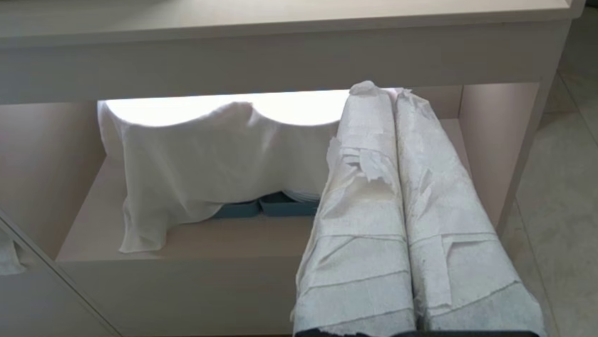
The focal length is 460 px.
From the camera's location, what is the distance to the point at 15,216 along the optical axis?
82.7cm

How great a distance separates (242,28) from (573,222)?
1143 millimetres

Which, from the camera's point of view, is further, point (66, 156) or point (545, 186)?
point (545, 186)

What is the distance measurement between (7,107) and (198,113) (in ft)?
1.008

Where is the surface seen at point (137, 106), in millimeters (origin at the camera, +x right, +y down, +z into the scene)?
(-267, -106, 798)

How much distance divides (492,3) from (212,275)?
0.704m

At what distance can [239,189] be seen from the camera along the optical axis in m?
0.848

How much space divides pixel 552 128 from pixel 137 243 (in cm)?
126.9

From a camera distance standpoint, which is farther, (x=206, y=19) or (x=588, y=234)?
(x=588, y=234)

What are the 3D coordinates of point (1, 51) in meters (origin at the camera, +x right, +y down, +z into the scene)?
(-0.327, -0.130, 0.537)

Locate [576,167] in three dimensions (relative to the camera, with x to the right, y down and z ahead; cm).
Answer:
(85.1, -0.1, 132.1)

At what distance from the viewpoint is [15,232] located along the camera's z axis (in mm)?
840

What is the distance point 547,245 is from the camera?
46.44 inches

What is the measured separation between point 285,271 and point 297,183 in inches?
7.14

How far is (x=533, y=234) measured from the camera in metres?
1.204

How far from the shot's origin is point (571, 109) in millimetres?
1468

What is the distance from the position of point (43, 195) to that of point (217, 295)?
14.68 inches

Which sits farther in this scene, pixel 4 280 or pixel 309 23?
pixel 4 280

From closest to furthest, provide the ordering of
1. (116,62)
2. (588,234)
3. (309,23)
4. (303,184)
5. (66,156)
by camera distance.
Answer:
(309,23)
(116,62)
(303,184)
(66,156)
(588,234)

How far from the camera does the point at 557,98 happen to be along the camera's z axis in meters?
1.496

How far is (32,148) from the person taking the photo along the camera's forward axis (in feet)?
2.809

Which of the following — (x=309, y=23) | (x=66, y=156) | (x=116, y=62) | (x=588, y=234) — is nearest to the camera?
(x=309, y=23)

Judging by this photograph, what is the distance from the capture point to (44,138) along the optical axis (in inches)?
34.74
